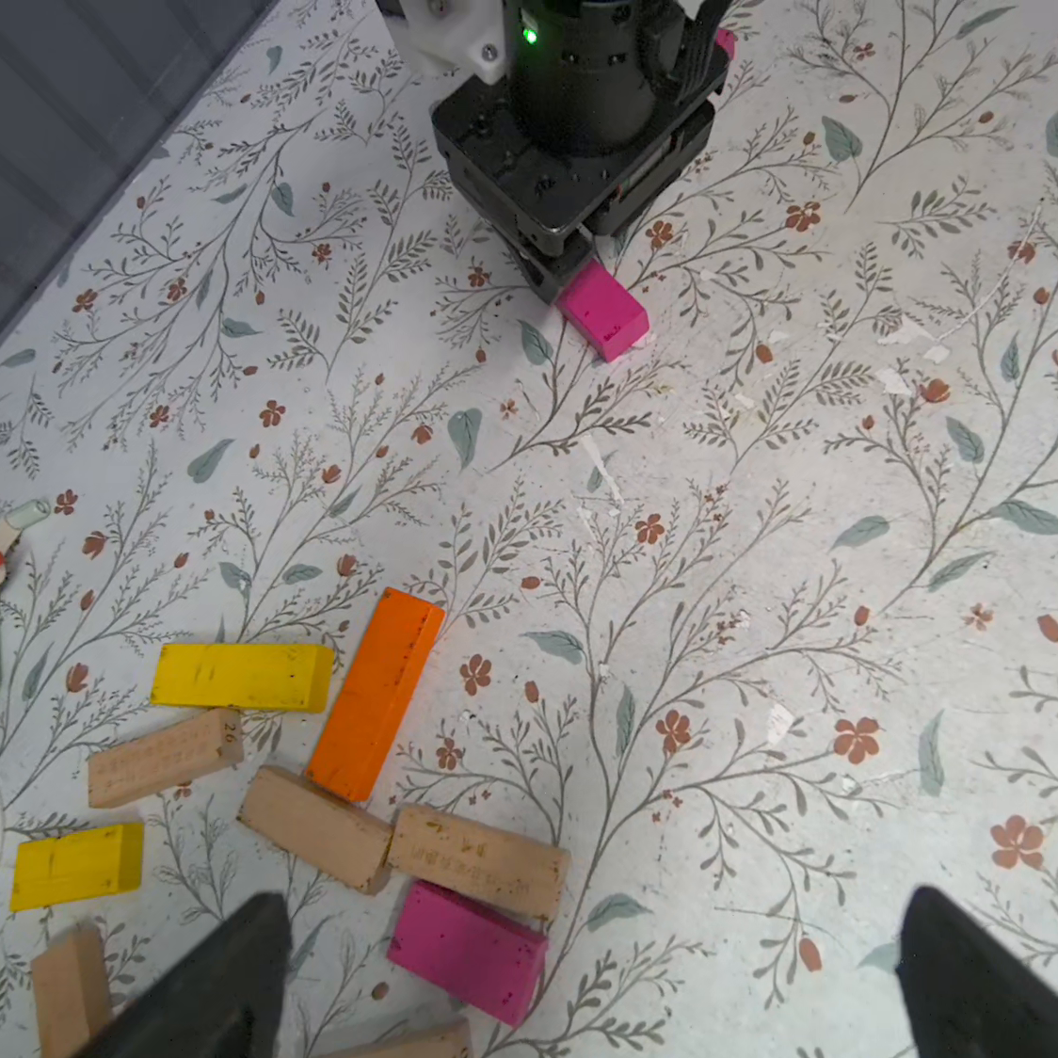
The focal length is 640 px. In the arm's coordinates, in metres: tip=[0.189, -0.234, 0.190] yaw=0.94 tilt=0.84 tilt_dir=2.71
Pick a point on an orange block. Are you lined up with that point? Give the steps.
Orange block: pixel (405, 625)
Going straight down, the gripper lands at: (684, 848)
Error right in the picture ≈ -0.124 m
Error up in the picture ≈ 0.090 m
Picture right, in the arm's axes = (cos(yaw), sin(yaw)) = (cos(0.94), sin(0.94)) = (0.590, 0.808)
Picture up, in the arm's axes = (-sin(yaw), cos(yaw)) = (-0.808, 0.590)
Move = error right × picture right + error up × picture up = -0.124 × (0.590, 0.808) + 0.090 × (-0.808, 0.590) = (-0.146, -0.047) m
Goal = tip + move = (0.189, -0.234) + (-0.146, -0.047) = (0.043, -0.281) m
Length of the move = √((-0.146)² + (-0.047)²) = 0.153 m
Lined up (within 0.02 m)? 0.153 ≥ 0.02, so no
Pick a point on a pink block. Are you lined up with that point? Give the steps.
Pink block: pixel (461, 947)
Going straight down, the gripper lands at: (684, 848)
Error right in the picture ≈ -0.088 m
Error up in the picture ≈ -0.034 m
Picture right, in the arm's axes = (cos(yaw), sin(yaw)) = (cos(0.94), sin(0.94)) = (0.590, 0.808)
Picture up, in the arm's axes = (-sin(yaw), cos(yaw)) = (-0.808, 0.590)
Move = error right × picture right + error up × picture up = -0.088 × (0.590, 0.808) + (-0.034) × (-0.808, 0.590) = (-0.024, -0.091) m
Goal = tip + move = (0.189, -0.234) + (-0.024, -0.091) = (0.165, -0.325) m
Length of the move = √((-0.024)² + (-0.091)²) = 0.094 m
Lined up (within 0.02 m)? 0.094 ≥ 0.02, so no
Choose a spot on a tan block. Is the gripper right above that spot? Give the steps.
Tan block: pixel (329, 833)
Going straight down, the gripper lands at: (684, 848)
Error right in the picture ≈ -0.151 m
Error up in the picture ≈ 0.005 m
Picture right, in the arm's axes = (cos(yaw), sin(yaw)) = (cos(0.94), sin(0.94)) = (0.590, 0.808)
Picture up, in the arm's axes = (-sin(yaw), cos(yaw)) = (-0.808, 0.590)
Move = error right × picture right + error up × picture up = -0.151 × (0.590, 0.808) + 0.005 × (-0.808, 0.590) = (-0.093, -0.119) m
Goal = tip + move = (0.189, -0.234) + (-0.093, -0.119) = (0.096, -0.353) m
Length of the move = √((-0.093)² + (-0.119)²) = 0.151 m
Lined up (within 0.02 m)? 0.151 ≥ 0.02, so no
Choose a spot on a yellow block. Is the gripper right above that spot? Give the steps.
Yellow block: pixel (248, 676)
Going straight down, the gripper lands at: (684, 848)
Error right in the picture ≈ -0.204 m
Error up in the picture ≈ 0.071 m
Picture right, in the arm's axes = (cos(yaw), sin(yaw)) = (cos(0.94), sin(0.94)) = (0.590, 0.808)
Picture up, in the arm's axes = (-sin(yaw), cos(yaw)) = (-0.808, 0.590)
Move = error right × picture right + error up × picture up = -0.204 × (0.590, 0.808) + 0.071 × (-0.808, 0.590) = (-0.178, -0.123) m
Goal = tip + move = (0.189, -0.234) + (-0.178, -0.123) = (0.011, -0.357) m
Length of the move = √((-0.178)² + (-0.123)²) = 0.216 m
Lined up (within 0.02 m)? 0.216 ≥ 0.02, so no
